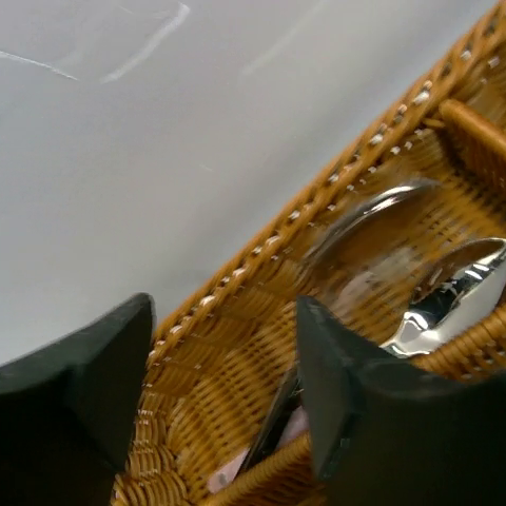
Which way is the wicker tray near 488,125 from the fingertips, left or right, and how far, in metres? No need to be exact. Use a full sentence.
Lining my fingers up with the wicker tray near 488,125 takes a sideways move of 0.10 m to the right.

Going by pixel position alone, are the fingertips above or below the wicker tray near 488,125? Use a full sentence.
The fingertips appear below the wicker tray near 488,125 in the frame.

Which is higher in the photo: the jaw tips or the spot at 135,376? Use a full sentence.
In the photo, the jaw tips appear higher than the spot at 135,376.

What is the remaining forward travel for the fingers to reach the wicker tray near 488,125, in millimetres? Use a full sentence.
Only counting the approach direction, the wicker tray near 488,125 is forward of the fingertip plane by 63 mm.

